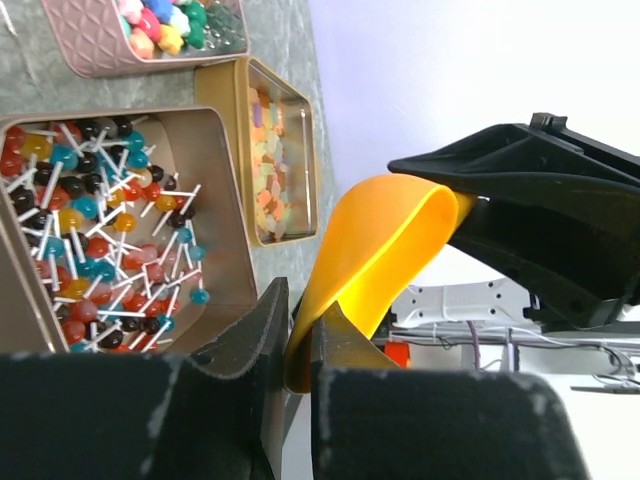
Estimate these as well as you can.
Operator: How much greater is the camera distance to the point at (80,193) than to the point at (590,254)? Tell me briefly.
Robot: The gap is 5.0 cm.
Operator: the point at (379,66) or the point at (154,322) nearer to camera
Tell me briefly.
Robot: The point at (154,322).
Operator: Please tell me the depth of the point at (130,163) as seen from the camera. Tell me briefly.
Robot: Maybe 27.8 cm.
Operator: Can you tell how far the point at (480,167) is from the camera? Tell me briefly.
Robot: Roughly 20.7 cm.
Operator: I'd like to know the distance between the point at (590,254) and the point at (80,193). Tell me briefly.
Robot: 28.3 cm or so.
Operator: Need depth of the point at (196,329) from the camera. Tell me briefly.
Robot: Close to 34.3 cm.
Operator: Distance between the point at (480,167) and the point at (196,329) please
Tell me briefly.
Robot: About 26.3 cm apart.
